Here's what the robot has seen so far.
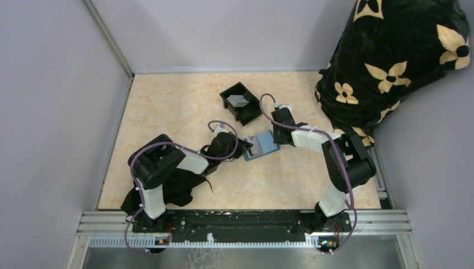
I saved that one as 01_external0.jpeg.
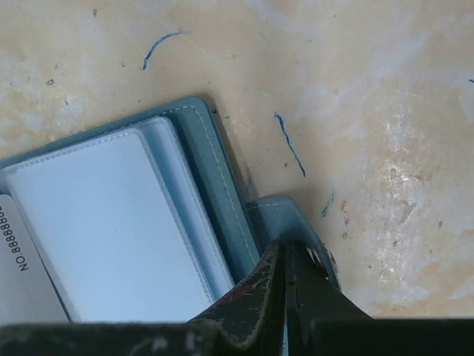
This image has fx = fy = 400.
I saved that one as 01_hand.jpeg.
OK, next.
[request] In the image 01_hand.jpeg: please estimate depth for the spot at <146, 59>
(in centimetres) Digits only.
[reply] 14.3
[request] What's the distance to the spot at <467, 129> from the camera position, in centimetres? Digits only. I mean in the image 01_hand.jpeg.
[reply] 13.0
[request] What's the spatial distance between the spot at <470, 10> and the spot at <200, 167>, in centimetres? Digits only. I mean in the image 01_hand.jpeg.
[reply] 10.5
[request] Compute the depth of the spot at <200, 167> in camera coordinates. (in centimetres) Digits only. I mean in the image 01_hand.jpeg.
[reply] 14.5
